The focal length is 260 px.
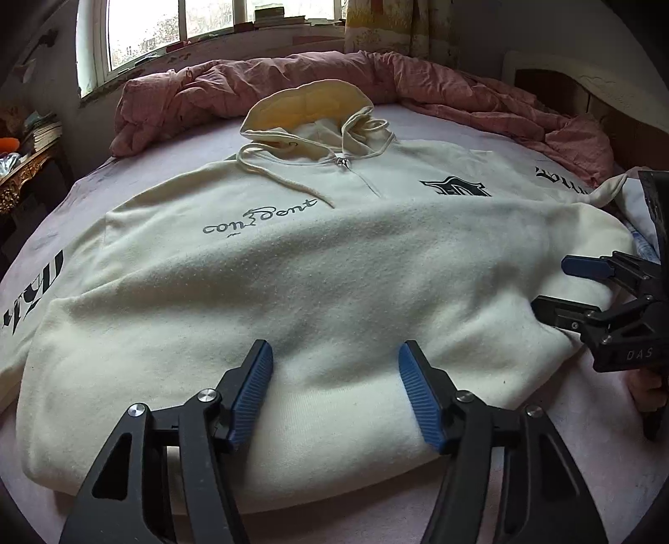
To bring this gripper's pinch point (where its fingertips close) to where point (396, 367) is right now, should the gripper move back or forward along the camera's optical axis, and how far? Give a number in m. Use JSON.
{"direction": "back", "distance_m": 0.020}

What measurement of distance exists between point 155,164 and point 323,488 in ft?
1.850

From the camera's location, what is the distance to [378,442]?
78 mm

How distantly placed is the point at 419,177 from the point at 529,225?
0.146 m

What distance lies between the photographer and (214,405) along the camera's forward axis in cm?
6.8

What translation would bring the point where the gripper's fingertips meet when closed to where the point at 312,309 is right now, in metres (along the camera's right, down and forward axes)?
(-0.010, -0.019, 0.000)

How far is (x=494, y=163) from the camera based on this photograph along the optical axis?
333mm

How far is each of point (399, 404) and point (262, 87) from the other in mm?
803

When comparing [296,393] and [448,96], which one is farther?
[448,96]

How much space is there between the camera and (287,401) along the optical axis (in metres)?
0.098

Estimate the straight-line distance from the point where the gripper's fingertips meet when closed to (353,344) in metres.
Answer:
0.018

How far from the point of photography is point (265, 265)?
14.0cm

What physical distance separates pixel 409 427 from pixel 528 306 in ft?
0.350

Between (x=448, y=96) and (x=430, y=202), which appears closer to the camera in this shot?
(x=430, y=202)

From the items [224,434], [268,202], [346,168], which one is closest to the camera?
[224,434]

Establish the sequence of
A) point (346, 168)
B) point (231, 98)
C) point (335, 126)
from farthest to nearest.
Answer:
point (231, 98), point (335, 126), point (346, 168)

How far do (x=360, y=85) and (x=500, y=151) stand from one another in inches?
19.54

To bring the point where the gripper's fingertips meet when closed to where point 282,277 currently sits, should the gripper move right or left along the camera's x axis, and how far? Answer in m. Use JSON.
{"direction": "left", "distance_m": 0.027}

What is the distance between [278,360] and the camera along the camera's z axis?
117 mm

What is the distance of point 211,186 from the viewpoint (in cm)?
26.6

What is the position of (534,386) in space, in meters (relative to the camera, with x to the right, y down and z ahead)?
(0.095, 0.050, 0.085)

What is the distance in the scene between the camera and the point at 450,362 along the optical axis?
4.12 inches

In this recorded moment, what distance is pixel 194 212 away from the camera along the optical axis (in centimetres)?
22.8

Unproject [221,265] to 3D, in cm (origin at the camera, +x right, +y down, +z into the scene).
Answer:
(-6.4, -0.8, 14.0)

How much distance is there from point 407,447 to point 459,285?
0.281 ft

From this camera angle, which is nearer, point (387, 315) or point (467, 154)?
point (387, 315)

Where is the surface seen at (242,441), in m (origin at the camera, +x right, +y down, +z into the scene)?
(-0.029, 0.052, 0.067)
